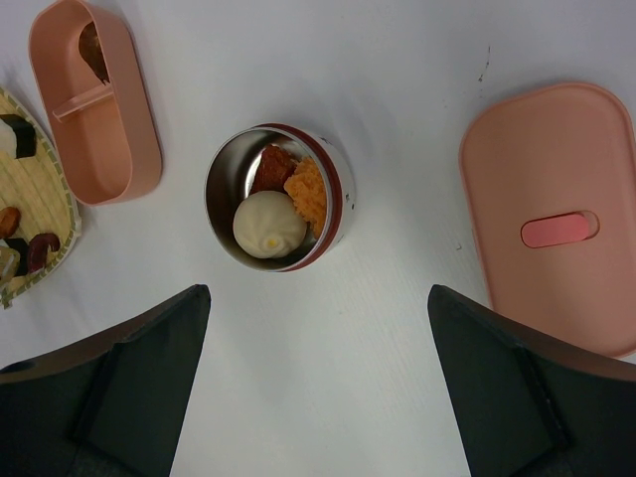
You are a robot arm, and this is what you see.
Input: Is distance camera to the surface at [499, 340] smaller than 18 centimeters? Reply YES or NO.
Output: YES
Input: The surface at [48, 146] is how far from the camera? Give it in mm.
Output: Estimated at 447 millimeters.
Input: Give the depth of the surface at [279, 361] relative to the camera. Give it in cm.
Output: The camera is 38.5 centimeters from the surface at [279, 361].
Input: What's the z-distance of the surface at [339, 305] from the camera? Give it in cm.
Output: The depth is 34.7 centimeters.
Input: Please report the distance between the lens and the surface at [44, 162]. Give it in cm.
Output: Its depth is about 45.8 centimeters.
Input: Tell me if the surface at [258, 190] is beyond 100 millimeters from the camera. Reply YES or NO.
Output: YES
